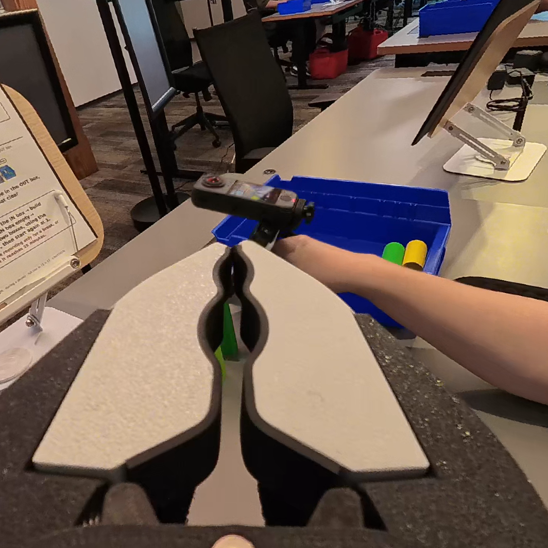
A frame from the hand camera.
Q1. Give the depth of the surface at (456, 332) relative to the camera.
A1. Roughly 43.1 centimeters.

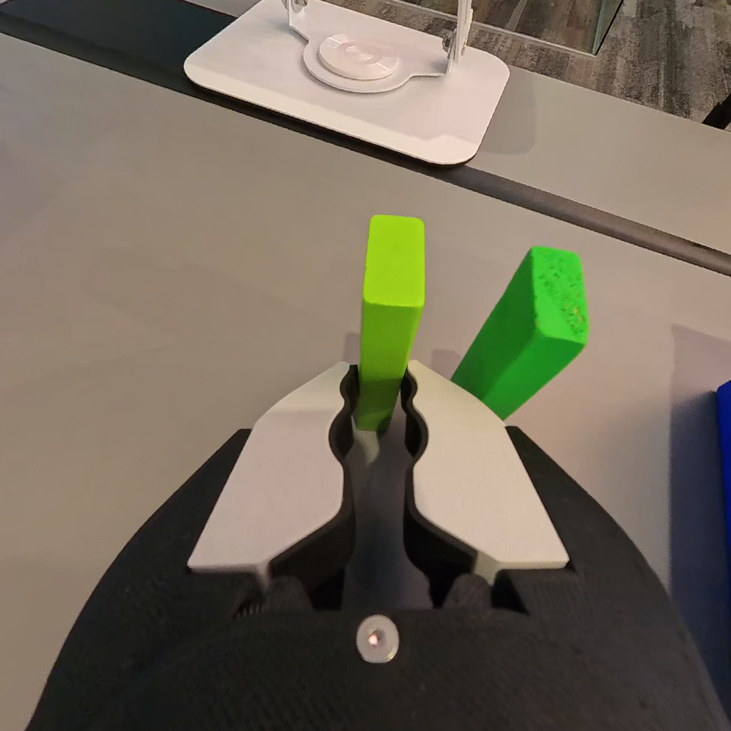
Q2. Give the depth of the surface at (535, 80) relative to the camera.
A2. Roughly 32.0 centimeters.

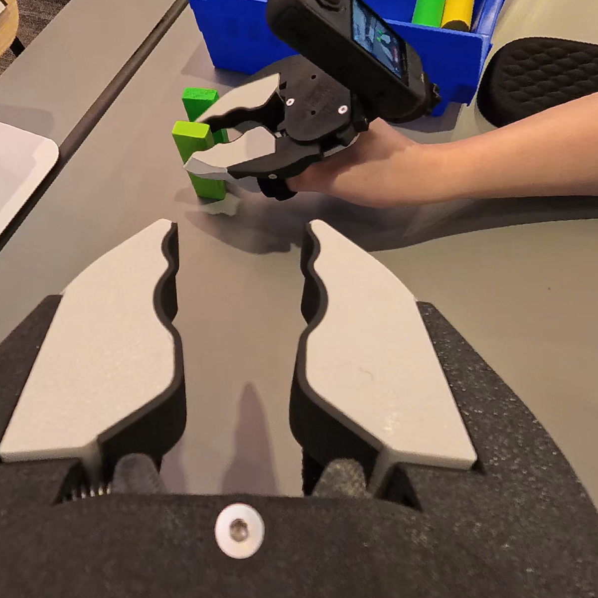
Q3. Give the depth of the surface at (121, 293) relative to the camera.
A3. Roughly 8.9 centimeters.

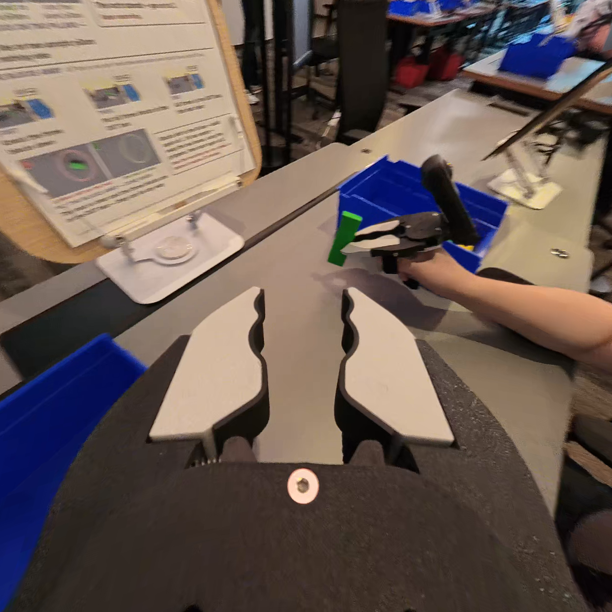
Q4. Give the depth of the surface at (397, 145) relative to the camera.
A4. Roughly 94.7 centimeters.

